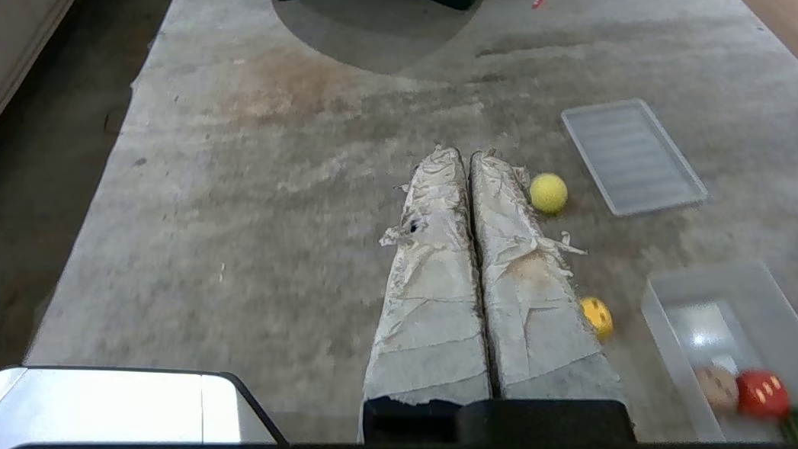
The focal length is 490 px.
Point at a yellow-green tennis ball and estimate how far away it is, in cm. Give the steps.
Pixel: (548, 188)
Endpoints: (548, 173), (548, 213)
Apparent span = 213 - 173 = 40 px
Real span ~ 6.9 cm
Distance = focal length * real span / apparent span = 490 * 6.9 / 40 = 84.5 cm
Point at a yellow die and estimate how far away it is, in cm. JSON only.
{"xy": [602, 312], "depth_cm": 70.5}
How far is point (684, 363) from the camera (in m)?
0.650
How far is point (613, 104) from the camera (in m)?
1.030
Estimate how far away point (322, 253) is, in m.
0.847
